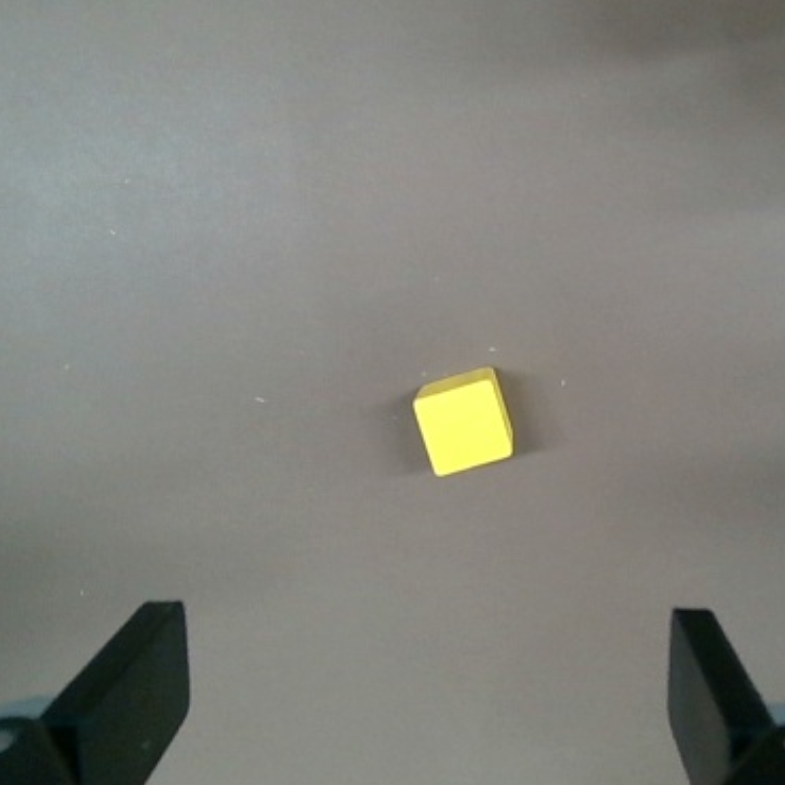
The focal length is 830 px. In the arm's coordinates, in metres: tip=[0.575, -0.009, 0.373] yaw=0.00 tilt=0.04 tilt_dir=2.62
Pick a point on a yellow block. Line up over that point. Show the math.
Yellow block: pixel (464, 415)
Where the gripper would land: (487, 376)
Offset right in the image ≈ -0.013 m
Offset up in the image ≈ -0.022 m
Image right, in the arm's axes = (cos(yaw), sin(yaw)) = (cos(0.00), sin(0.00)) = (1.000, 0.000)
Image up, in the arm's axes = (-sin(yaw), cos(yaw)) = (0.000, 1.000)
Move = offset right * image right + offset up * image up = -0.013 * (1.000, 0.000) + (-0.022) * (0.000, 1.000) = (-0.013, -0.022) m
Goal = tip + move = (0.575, -0.009) + (-0.013, -0.022) = (0.562, -0.031) m
Length of the move = sqrt((-0.013)^2 + (-0.022)^2) = 0.026 m
Lined up already (within 0.02 m)? 0.026 >= 0.02, so no
